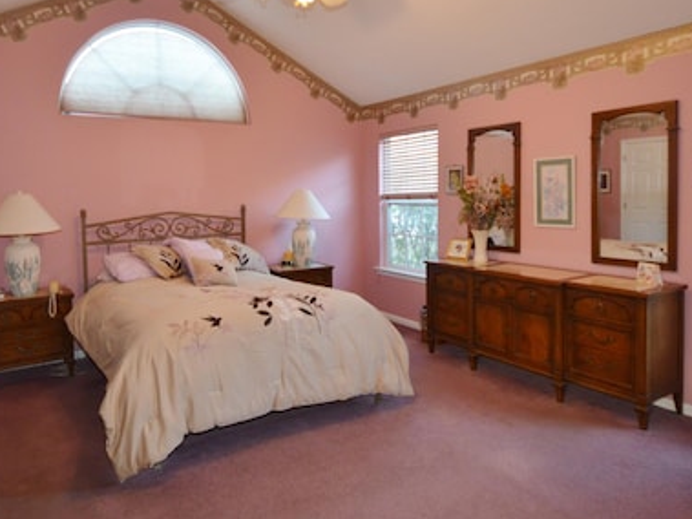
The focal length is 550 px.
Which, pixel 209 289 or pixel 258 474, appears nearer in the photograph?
pixel 258 474

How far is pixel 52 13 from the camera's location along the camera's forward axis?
14.1 ft

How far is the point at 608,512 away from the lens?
8.66 feet

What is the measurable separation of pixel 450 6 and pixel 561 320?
2.38 meters

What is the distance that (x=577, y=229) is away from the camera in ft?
14.1

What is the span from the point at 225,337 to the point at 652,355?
2.53 m

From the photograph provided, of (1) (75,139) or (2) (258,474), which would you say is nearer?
(2) (258,474)

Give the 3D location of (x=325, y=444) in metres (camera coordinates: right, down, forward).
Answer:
(-0.13, 1.05, 3.20)

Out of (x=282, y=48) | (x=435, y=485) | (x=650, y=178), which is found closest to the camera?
(x=435, y=485)

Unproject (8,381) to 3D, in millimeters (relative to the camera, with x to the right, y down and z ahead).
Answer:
(-2655, 952, 4149)

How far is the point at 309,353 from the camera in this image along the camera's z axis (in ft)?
10.9

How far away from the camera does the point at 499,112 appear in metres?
4.74

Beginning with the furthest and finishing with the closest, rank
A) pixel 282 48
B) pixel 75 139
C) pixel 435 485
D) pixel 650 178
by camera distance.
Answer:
pixel 282 48, pixel 75 139, pixel 650 178, pixel 435 485

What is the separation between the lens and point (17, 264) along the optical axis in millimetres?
3950

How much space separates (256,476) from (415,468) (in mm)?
819

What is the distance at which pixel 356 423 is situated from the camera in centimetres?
348

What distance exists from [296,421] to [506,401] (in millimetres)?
1445

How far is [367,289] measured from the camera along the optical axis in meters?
6.34

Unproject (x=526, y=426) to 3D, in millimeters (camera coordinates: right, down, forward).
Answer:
(1072, 998, 3502)

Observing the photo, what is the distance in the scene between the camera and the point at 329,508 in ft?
8.48

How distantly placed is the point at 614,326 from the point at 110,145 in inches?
163

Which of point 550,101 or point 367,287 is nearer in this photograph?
point 550,101

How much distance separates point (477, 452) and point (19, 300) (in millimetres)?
3344
